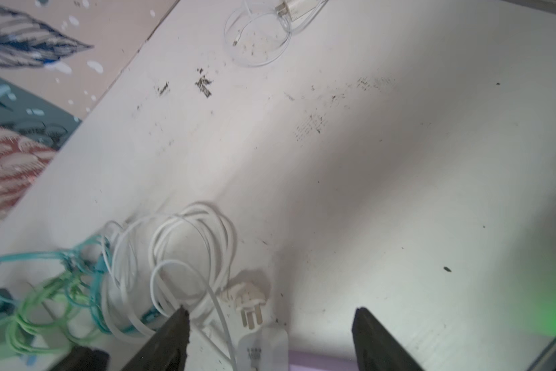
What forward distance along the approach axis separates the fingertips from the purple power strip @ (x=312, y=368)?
about 0.052 m
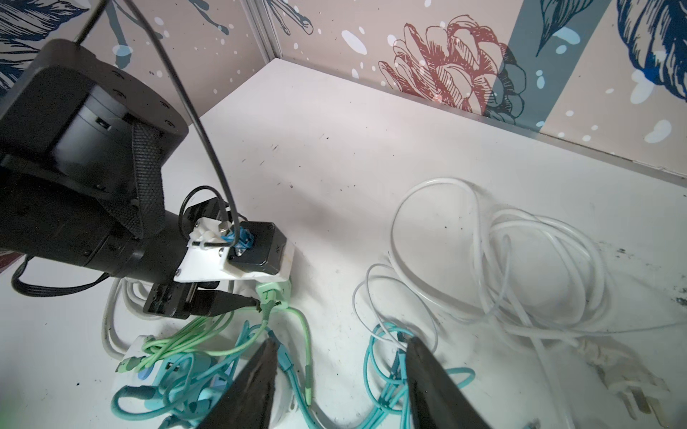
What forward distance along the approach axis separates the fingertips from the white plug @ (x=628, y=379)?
about 0.051 m
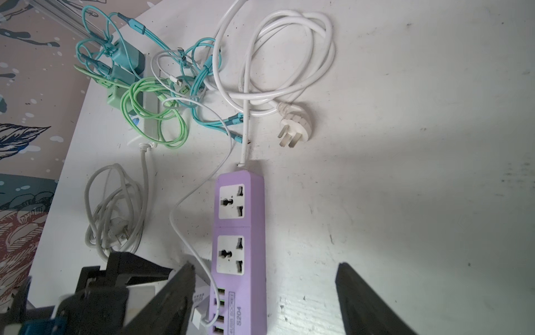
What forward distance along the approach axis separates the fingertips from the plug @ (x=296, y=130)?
about 0.129 m
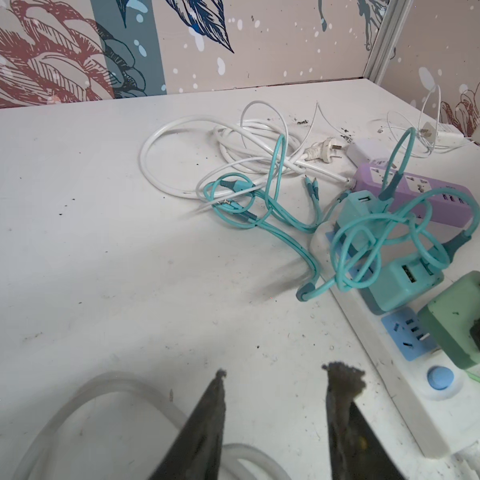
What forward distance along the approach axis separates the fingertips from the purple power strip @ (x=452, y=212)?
about 0.262 m
